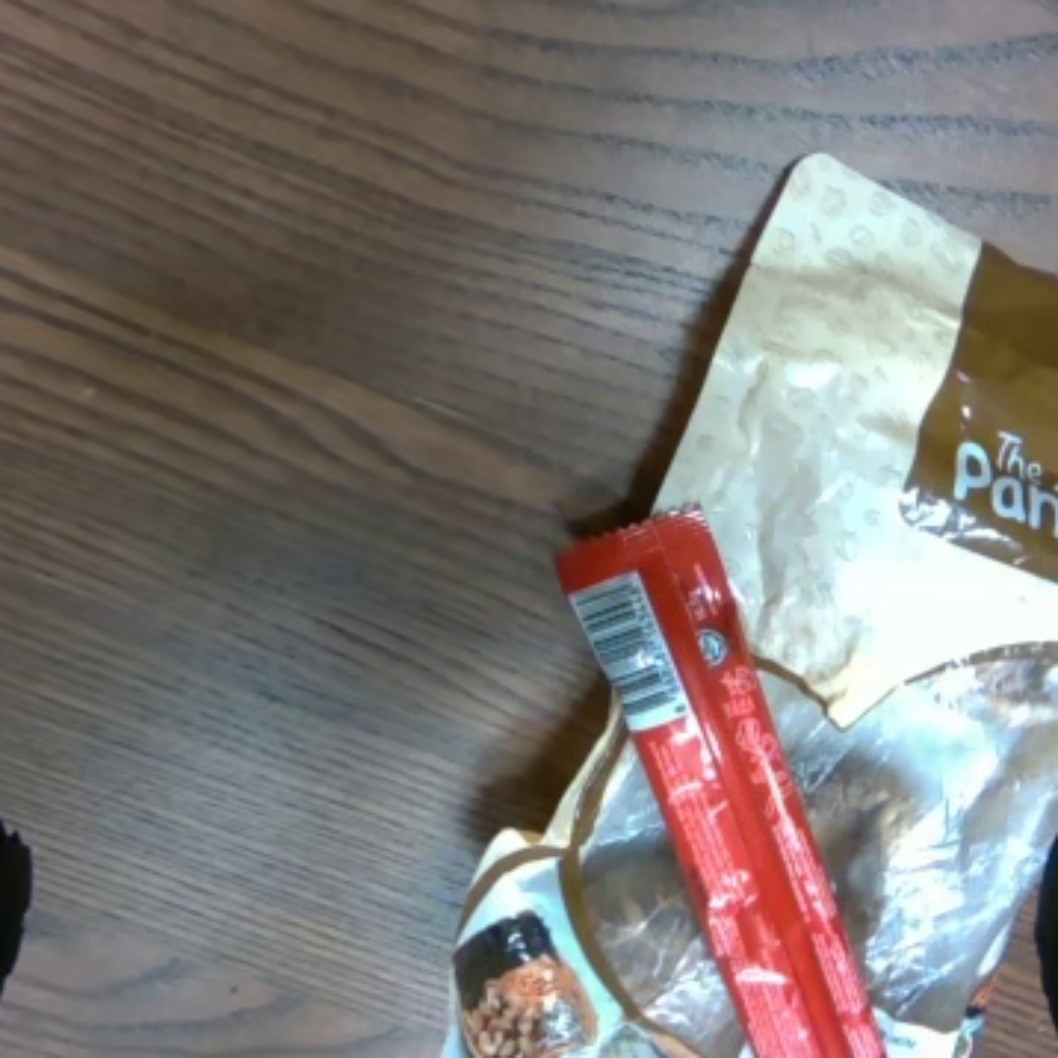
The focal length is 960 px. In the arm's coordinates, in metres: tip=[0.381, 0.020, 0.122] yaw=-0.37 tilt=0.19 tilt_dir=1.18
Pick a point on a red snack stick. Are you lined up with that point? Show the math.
Red snack stick: at (645, 580)
Where the gripper would land: (507, 529)
Error right in the picture ≈ 0.029 m
Error up in the picture ≈ -0.005 m
Picture right, in the arm's axes = (cos(yaw), sin(yaw)) = (cos(-0.37), sin(-0.37)) = (0.932, -0.362)
Picture up, in the arm's axes = (-sin(yaw), cos(yaw)) = (0.362, 0.932)
Move = error right × picture right + error up × picture up = 0.029 × (0.932, -0.362) + (-0.005) × (0.362, 0.932) = (0.025, -0.015) m
New position = tip + move = (0.381, 0.020) + (0.025, -0.015) = (0.406, 0.005) m
Distance to move = √(0.025² + (-0.015)²) = 0.029 m
Lined up (within 0.02 m)? 0.029 ≥ 0.02, so no
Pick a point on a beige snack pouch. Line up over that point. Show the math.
Beige snack pouch: at (1038, 512)
Where the gripper would land: (507, 529)
Error right in the picture ≈ 0.108 m
Error up in the picture ≈ 0.012 m
Picture right, in the arm's axes = (cos(yaw), sin(yaw)) = (cos(-0.37), sin(-0.37)) = (0.932, -0.362)
Picture up, in the arm's axes = (-sin(yaw), cos(yaw)) = (0.362, 0.932)
Move = error right × picture right + error up × picture up = 0.108 × (0.932, -0.362) + 0.012 × (0.362, 0.932) = (0.105, -0.028) m
New position = tip + move = (0.381, 0.020) + (0.105, -0.028) = (0.486, -0.008) m
Distance to move = √(0.105² + (-0.028)²) = 0.109 m
Lined up already (within 0.02 m)? 0.109 ≥ 0.02, so no
